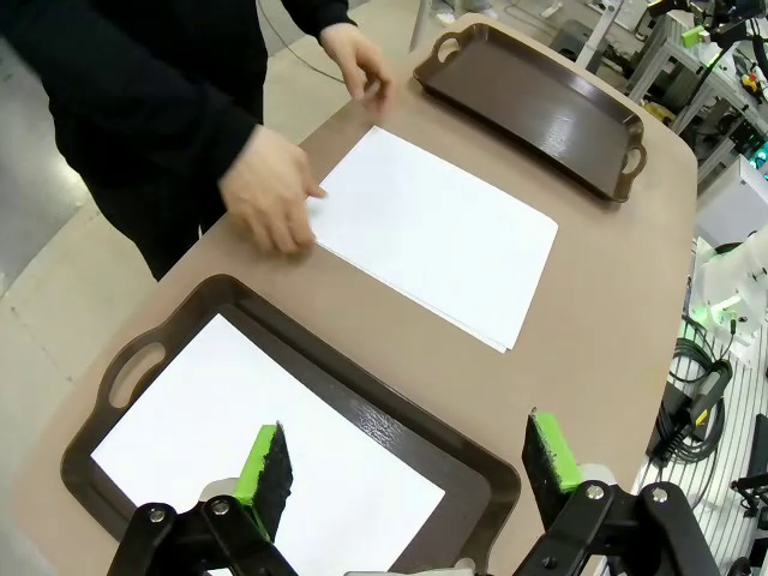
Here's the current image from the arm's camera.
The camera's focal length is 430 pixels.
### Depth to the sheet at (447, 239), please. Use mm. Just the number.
527

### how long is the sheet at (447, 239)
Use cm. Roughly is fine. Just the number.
30

